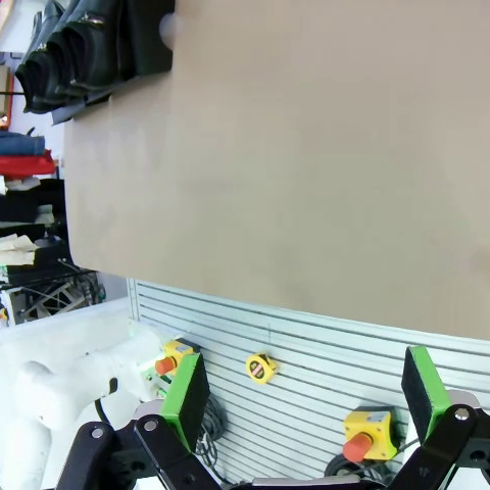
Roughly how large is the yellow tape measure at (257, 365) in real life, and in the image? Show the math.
True size ≈ 6.0 cm
Edges: (249, 357), (270, 378)
Size in the image = √((270 - 249)² + (378 - 357)²) = 30 px
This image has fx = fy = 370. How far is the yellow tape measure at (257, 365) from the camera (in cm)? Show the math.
Distance = focal length · true size / size in the image = 370 · 6.0 / 30 = 74.0 cm
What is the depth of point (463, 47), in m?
0.314
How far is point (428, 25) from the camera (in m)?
0.329
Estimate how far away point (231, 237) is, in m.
0.531
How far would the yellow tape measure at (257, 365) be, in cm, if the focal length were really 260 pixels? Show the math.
Distance = focal length · true size / size in the image = 260 · 6.0 / 30 = 52.0 cm
